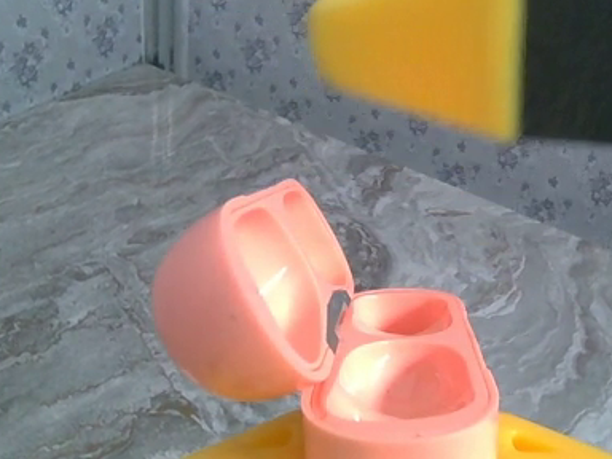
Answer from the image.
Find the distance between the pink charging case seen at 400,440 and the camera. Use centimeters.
~5.8 centimeters
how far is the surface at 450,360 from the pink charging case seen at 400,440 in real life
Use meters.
~0.016 meters
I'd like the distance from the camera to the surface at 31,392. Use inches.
~16.7 inches
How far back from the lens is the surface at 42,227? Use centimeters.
~55.0 centimeters
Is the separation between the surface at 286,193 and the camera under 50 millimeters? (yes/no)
No
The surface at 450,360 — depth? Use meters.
~0.071 meters
